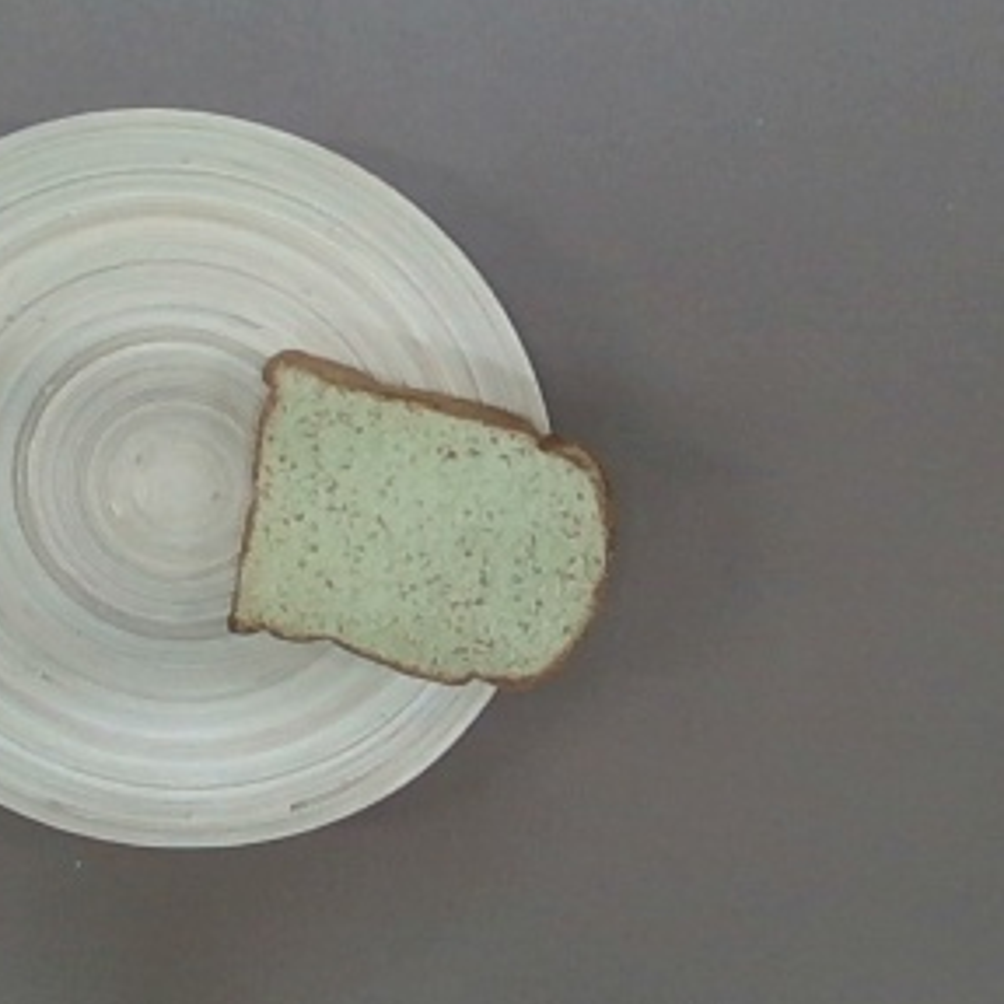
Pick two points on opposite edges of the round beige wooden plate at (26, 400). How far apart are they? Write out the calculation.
Actual size: about 30.2 cm
Edges: (80, 829), (226, 120)
Size in the image = sqrt((226 - 80)^2 + (829 - 120)^2) = 724 px
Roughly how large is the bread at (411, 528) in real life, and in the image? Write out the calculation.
Actual size: about 13.8 cm
Edges: (256, 488), (601, 577)
Size in the image = sqrt((601 - 256)^2 + (577 - 488)^2) = 356 px
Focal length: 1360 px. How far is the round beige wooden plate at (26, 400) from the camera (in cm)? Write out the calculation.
Distance from the camera = focal length * actual size / size in the image = 1360 * 30.2 / 724 = 56.7 cm
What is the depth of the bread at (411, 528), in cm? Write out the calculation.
Distance from the camera = focal length * actual size / size in the image = 1360 * 13.8 / 356 = 52.7 cm
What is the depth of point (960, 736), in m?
0.607
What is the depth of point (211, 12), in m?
0.507
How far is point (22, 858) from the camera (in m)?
0.627
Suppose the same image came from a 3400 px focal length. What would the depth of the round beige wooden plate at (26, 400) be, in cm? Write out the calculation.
Distance from the camera = focal length * actual size / size in the image = 3400 * 30.2 / 724 = 141.8 cm
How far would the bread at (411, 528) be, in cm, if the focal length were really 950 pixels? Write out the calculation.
Distance from the camera = focal length * actual size / size in the image = 950 * 13.8 / 356 = 36.8 cm
